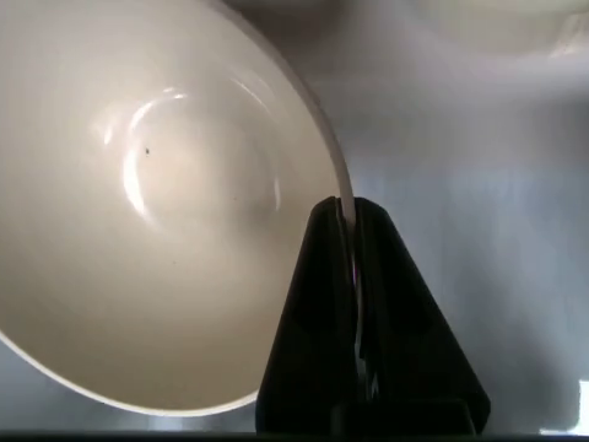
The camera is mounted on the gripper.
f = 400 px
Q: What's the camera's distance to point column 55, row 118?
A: Roughly 7.0 in from the viewpoint.
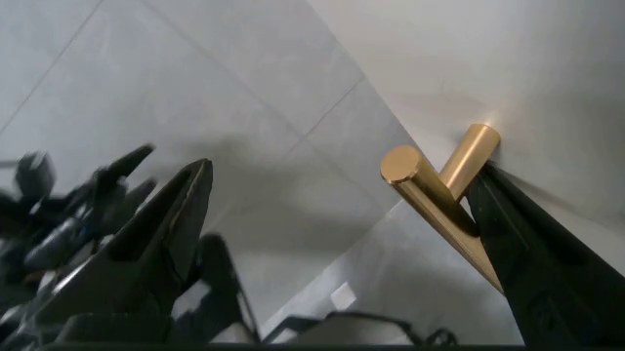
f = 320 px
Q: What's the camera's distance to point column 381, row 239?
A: Roughly 35.3 in from the viewpoint.
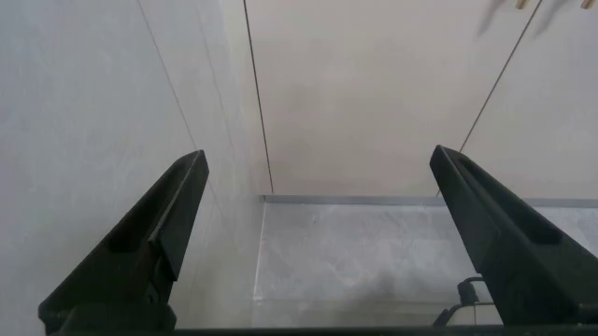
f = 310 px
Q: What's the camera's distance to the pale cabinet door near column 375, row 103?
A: Roughly 20.0 in from the viewpoint.
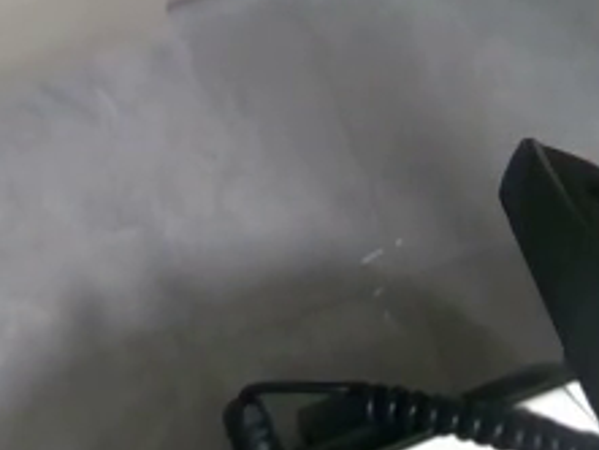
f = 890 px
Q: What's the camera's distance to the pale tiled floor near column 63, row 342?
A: Roughly 26.0 in from the viewpoint.
